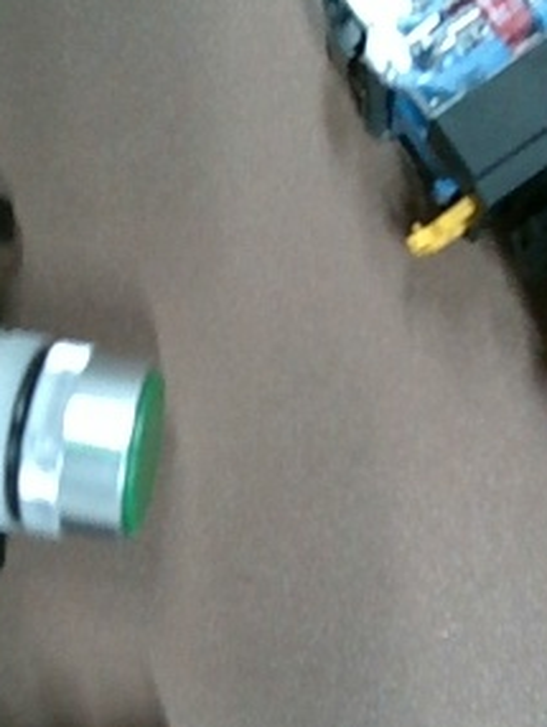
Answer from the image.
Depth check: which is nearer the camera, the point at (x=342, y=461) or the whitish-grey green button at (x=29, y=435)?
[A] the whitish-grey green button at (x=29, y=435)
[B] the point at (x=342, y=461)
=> A
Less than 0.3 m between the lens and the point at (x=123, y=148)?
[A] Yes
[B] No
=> A
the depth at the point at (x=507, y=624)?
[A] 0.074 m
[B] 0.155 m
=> B
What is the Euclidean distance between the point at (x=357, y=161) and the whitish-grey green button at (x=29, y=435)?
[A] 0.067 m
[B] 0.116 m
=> A
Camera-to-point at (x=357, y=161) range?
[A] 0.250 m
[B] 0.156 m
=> B
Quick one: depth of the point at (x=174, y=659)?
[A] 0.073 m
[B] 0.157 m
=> B
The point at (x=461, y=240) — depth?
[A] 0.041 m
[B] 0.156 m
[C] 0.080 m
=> B
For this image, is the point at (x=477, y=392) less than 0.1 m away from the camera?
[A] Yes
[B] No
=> B
